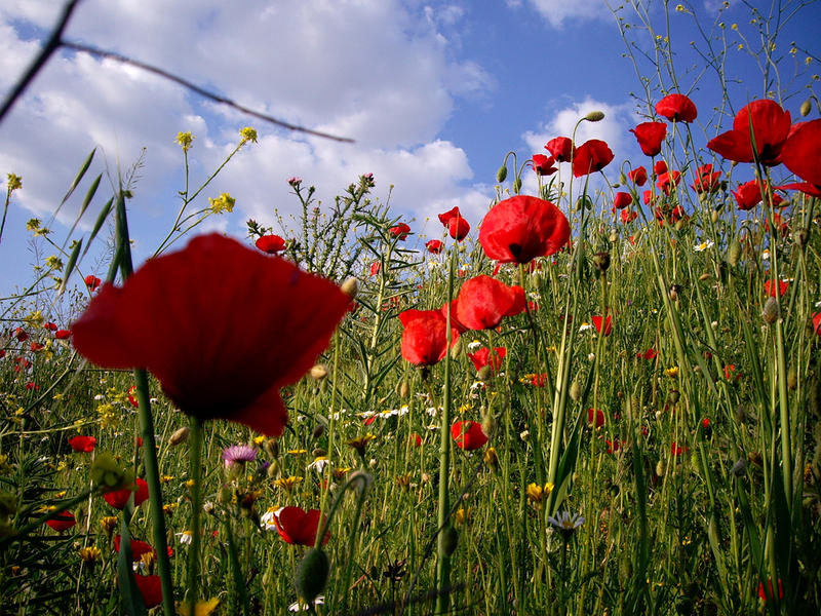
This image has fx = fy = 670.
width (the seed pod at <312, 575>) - 1.1cm
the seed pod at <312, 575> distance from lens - 24.3cm
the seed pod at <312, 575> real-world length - 2.0cm
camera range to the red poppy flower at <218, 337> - 19.8cm
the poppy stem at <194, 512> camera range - 19.5cm
